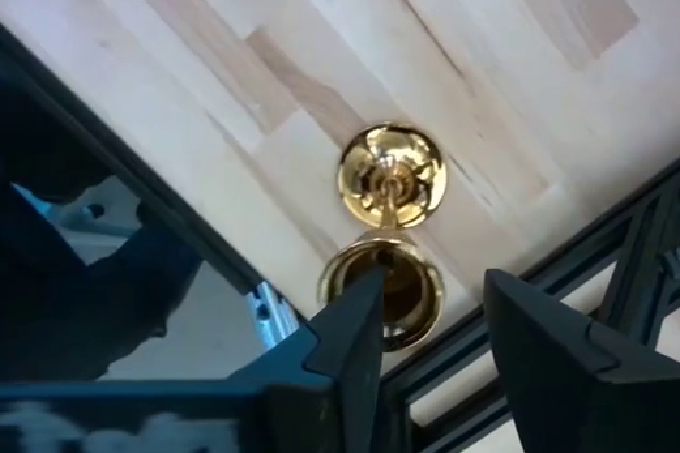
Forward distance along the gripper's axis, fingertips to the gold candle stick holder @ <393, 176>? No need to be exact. 0.15 meters forward.
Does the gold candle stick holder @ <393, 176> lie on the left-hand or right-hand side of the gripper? That's left.
